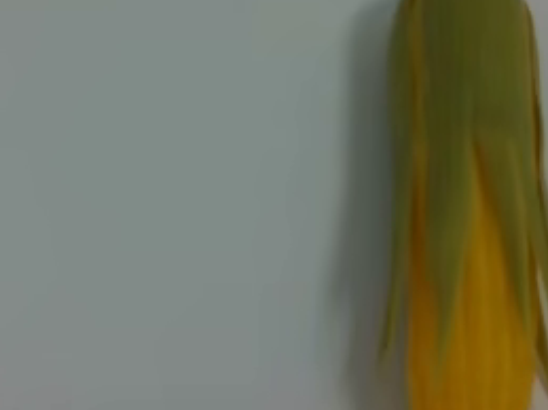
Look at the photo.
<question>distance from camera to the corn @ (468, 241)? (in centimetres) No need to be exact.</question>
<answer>Approximately 36 cm</answer>
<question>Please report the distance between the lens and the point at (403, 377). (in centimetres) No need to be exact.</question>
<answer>Approximately 38 cm</answer>
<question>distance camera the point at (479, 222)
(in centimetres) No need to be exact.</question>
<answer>Approximately 37 cm</answer>
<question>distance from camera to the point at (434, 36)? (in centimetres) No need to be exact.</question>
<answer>Approximately 41 cm</answer>
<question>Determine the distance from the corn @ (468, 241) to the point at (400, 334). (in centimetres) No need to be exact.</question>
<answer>Approximately 4 cm</answer>
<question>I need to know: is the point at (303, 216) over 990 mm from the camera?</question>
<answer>No</answer>
